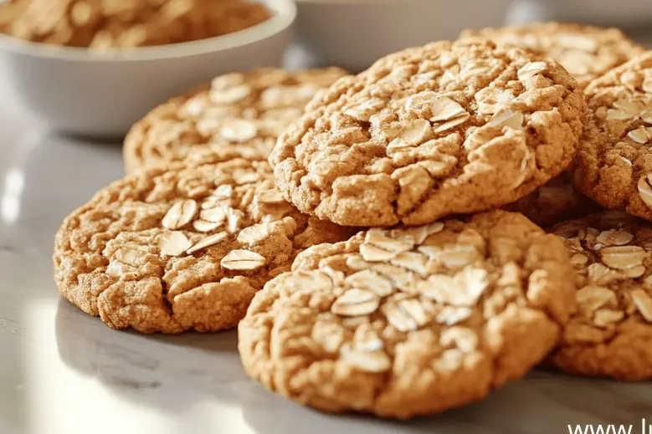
Input: Which is nearer to us in this shot, the spot at (531,268) or the white ceramic bowl at (404,15)?
A. the white ceramic bowl at (404,15)
B. the spot at (531,268)
Output: B
Input: What depth would a depth sensor at the camera report for the golden brown cookie at (411,316)?
A. 84.3 inches
B. 19.1 inches
C. 177.0 inches
D. 40.2 inches
Output: B
Input: camera to the spot at (523,248) distance pls
A. 84.5 inches
B. 40.7 inches
C. 19.6 inches
Output: C
Input: Let me know the depth of the spot at (65,198).
A. 36.4 inches
B. 23.5 inches
C. 15.2 inches
Output: B
Input: the depth at the spot at (282,104)?
A. 14.9 inches
B. 23.5 inches
Output: B
